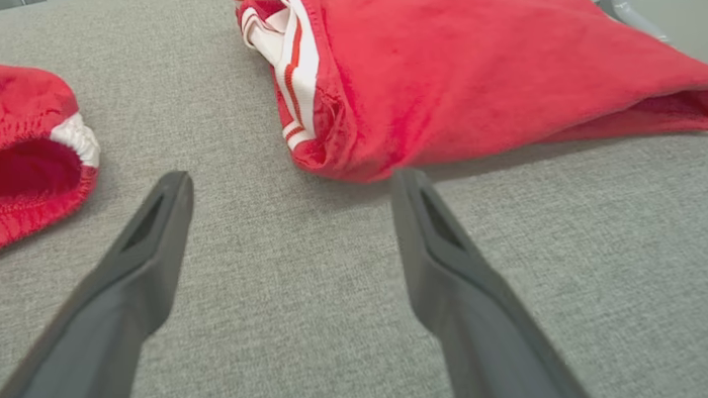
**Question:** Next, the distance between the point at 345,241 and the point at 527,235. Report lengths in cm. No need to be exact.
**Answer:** 7 centimetres

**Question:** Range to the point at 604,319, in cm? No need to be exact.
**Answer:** 19 centimetres

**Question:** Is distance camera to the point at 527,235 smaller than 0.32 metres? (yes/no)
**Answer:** yes

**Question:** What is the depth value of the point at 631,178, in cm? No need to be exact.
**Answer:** 23 centimetres

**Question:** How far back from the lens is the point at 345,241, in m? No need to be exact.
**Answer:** 0.20 metres

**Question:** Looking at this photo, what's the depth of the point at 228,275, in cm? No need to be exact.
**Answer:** 19 centimetres

